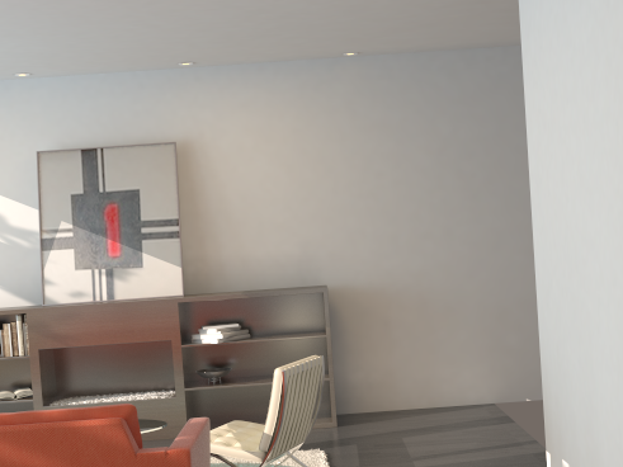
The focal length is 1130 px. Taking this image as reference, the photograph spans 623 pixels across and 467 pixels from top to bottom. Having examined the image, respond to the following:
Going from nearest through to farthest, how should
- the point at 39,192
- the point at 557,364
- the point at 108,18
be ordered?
the point at 557,364 < the point at 108,18 < the point at 39,192

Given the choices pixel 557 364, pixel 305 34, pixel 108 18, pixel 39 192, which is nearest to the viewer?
pixel 557 364

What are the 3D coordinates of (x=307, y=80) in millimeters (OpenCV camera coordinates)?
(-32, -1341, 9980)

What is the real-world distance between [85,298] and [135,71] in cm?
204

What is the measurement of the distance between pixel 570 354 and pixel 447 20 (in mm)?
3677

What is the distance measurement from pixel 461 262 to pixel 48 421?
5.45 m

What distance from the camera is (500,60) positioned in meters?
9.98

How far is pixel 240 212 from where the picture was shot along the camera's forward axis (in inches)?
393

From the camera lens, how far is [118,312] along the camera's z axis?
928 centimetres

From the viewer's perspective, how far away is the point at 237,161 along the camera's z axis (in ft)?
32.7

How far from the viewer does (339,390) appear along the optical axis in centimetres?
995

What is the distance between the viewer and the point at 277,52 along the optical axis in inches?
374

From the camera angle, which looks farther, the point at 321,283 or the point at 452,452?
the point at 321,283

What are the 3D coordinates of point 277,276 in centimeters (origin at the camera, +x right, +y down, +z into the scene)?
(-30, 38, 997)

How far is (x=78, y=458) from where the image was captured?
16.8 feet

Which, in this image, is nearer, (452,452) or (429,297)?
(452,452)

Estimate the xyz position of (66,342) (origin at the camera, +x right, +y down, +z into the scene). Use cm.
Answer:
(-202, 90, 928)

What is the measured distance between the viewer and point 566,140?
5.51 m

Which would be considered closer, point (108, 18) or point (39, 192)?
point (108, 18)

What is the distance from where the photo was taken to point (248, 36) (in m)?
8.69

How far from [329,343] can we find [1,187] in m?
3.23

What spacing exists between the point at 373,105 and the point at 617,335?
18.0 ft

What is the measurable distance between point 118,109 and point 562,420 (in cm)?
544
